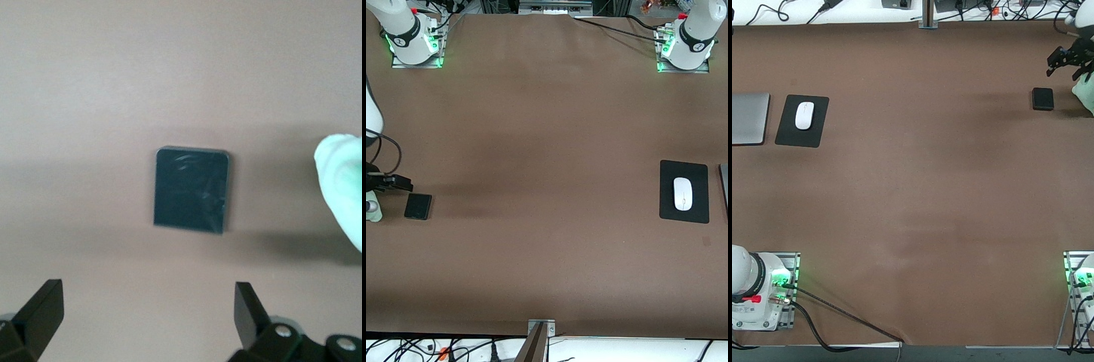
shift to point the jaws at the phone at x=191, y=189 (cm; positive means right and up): [3.3, 3.7]
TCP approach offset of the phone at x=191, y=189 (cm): 13.6
